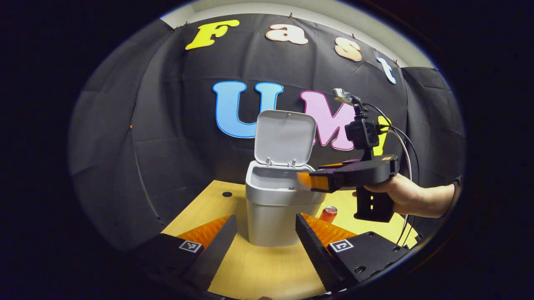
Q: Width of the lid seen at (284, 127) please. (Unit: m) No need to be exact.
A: That'd be about 0.19 m.
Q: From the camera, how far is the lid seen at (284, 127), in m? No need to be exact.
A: 0.42 m from the camera.
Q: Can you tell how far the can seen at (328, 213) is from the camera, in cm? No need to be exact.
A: Approximately 44 cm.
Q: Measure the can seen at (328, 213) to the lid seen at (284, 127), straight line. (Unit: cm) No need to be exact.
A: It's about 41 cm.
